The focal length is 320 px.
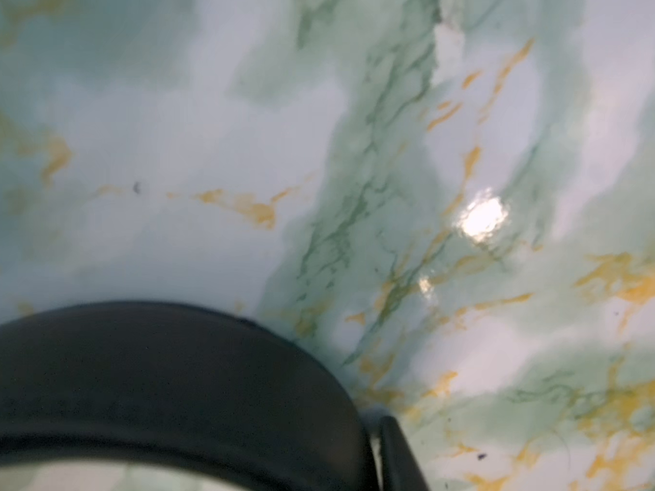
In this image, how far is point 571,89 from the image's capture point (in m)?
0.068

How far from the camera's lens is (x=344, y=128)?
7.0cm

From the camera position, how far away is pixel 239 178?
7.3cm

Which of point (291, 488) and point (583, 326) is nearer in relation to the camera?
point (291, 488)

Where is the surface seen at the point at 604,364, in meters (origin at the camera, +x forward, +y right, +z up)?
(0.091, 0.082, -0.033)

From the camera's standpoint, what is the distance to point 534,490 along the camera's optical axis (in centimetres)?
10.7

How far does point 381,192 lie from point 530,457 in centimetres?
9.8

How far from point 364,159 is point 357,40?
22 millimetres

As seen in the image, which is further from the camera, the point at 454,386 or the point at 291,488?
the point at 454,386

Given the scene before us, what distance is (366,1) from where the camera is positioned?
6.3 centimetres

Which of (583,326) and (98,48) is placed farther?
(583,326)

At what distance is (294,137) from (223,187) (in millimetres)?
19

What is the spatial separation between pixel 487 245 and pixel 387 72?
45mm

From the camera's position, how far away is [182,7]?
63 mm

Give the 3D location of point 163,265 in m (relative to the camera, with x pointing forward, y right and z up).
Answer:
(0.079, -0.039, -0.004)

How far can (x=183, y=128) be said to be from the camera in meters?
0.070

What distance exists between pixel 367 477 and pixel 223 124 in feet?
0.259

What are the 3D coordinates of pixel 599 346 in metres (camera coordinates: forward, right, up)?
(0.089, 0.079, -0.027)

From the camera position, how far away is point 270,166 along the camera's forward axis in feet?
0.237

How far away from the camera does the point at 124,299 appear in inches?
3.20

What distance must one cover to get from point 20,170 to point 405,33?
8.4 cm
